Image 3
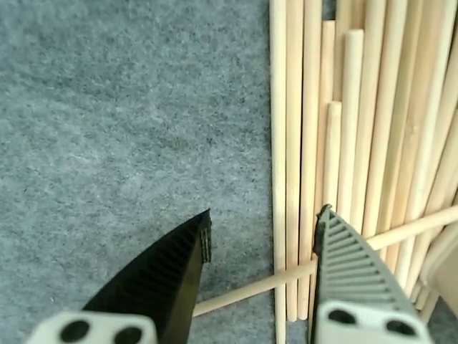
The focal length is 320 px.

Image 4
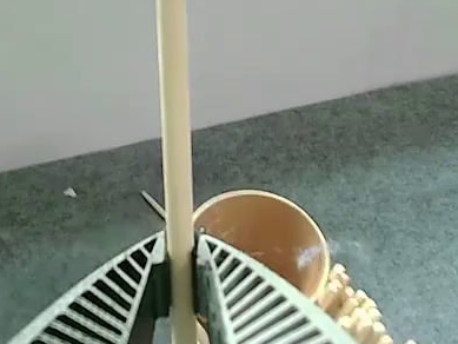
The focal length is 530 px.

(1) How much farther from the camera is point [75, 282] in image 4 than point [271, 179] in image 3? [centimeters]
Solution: 30.3
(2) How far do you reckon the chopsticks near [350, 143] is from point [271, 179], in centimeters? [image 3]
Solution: 3.6
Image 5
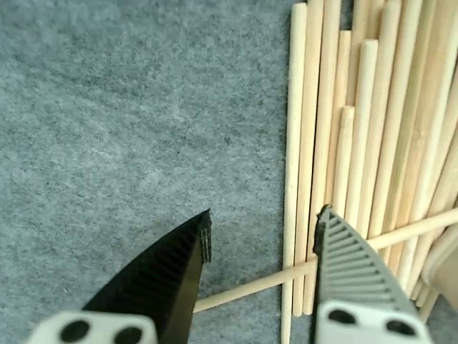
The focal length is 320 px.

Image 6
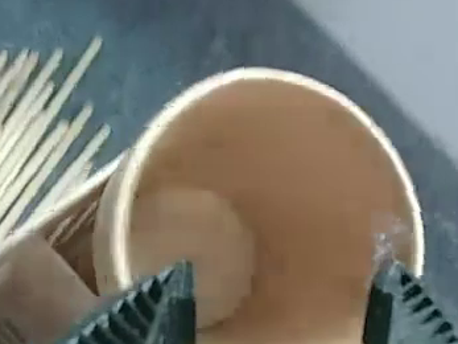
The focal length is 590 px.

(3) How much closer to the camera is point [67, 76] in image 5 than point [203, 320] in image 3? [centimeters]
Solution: 5.5
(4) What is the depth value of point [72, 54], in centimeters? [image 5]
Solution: 12.4
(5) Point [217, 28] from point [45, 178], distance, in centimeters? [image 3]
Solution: 9.7
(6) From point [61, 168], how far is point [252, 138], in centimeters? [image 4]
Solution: 20.3
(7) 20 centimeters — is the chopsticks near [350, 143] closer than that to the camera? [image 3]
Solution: yep
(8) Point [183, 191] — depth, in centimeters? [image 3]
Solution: 14.3
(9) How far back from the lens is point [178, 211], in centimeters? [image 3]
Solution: 14.9
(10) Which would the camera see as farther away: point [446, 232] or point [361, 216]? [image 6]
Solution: point [446, 232]
